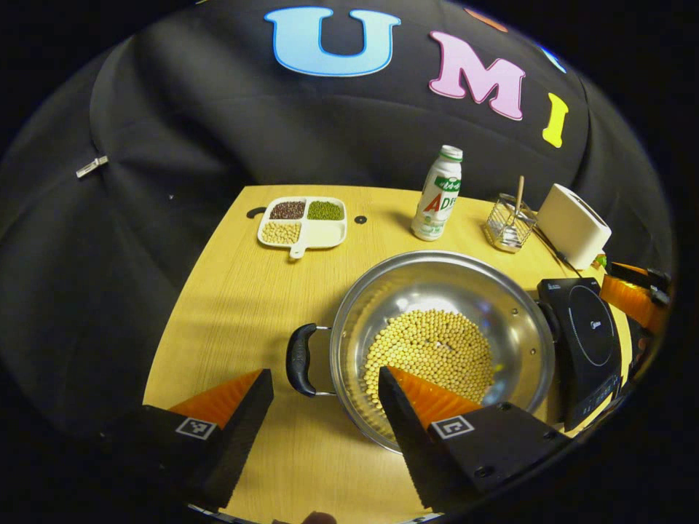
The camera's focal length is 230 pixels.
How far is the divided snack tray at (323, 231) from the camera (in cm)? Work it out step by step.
True size ≈ 15.9 cm
Edges: (258, 227), (346, 227)
Size in the image = 346 - 258 = 88 px
Distance from the camera = focal length × true size / size in the image = 230 × 15.9 / 88 = 41.6 cm
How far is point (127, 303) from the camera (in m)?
0.461
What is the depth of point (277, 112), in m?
0.438
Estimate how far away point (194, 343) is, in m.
0.255
